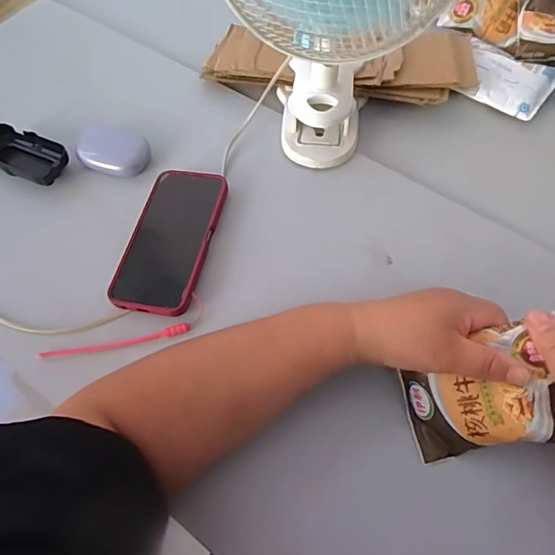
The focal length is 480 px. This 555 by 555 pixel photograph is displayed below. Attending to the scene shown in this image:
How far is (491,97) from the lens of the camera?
22.57 inches

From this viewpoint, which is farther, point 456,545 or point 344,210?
point 344,210

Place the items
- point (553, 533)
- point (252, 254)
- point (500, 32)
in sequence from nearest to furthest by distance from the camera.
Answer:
point (553, 533), point (252, 254), point (500, 32)

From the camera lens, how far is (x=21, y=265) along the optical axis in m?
0.510

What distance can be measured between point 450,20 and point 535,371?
0.485 m

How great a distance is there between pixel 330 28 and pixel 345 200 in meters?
0.163

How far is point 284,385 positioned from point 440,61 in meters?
0.428

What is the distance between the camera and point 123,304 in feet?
1.504

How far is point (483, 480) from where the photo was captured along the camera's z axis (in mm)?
388

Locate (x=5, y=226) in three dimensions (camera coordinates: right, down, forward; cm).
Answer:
(-29.3, -5.5, 52.1)

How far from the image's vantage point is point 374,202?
506 mm

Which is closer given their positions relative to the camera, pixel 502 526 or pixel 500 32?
pixel 502 526

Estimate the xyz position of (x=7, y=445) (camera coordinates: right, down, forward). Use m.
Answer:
(-0.162, 0.101, 0.291)

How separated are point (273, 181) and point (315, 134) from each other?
0.263 feet

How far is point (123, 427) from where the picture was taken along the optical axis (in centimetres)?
32.5

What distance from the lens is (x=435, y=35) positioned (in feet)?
1.930

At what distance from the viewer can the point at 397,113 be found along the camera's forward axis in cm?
58.5

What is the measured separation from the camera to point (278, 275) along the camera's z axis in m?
0.472

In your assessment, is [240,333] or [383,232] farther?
[383,232]

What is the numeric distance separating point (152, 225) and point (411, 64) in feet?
1.144

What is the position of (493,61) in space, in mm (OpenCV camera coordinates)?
(262, -262, 588)

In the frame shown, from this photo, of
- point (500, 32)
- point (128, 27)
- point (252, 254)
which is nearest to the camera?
point (252, 254)
